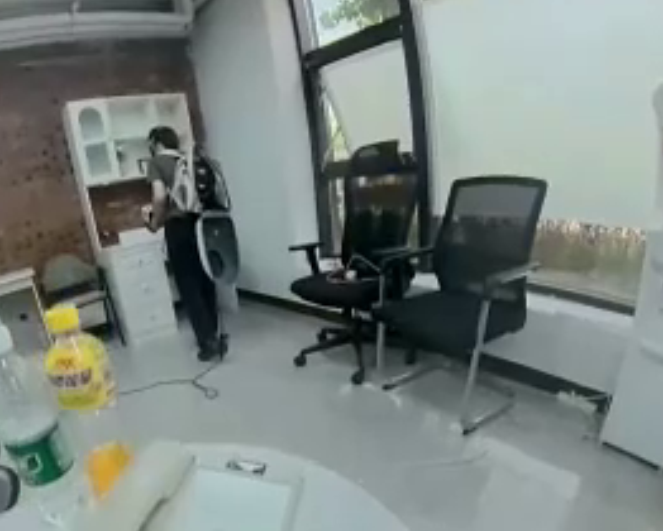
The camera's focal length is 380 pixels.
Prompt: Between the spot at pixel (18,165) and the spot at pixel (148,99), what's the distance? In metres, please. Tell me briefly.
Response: I'd say 1.18 m.

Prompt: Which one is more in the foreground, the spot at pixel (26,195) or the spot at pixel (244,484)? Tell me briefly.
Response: The spot at pixel (244,484) is nearer the lens.

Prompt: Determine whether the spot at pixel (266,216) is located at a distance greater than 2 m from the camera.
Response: Yes

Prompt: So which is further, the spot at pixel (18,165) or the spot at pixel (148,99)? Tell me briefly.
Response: The spot at pixel (148,99) sits farther back.

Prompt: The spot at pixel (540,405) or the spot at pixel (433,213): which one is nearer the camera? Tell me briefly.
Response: It's the spot at pixel (540,405).

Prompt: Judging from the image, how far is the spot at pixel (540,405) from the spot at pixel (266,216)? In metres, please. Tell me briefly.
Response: Looks like 2.35 m.

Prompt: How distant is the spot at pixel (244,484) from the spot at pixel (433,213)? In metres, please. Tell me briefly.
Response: Looks like 2.42 m.

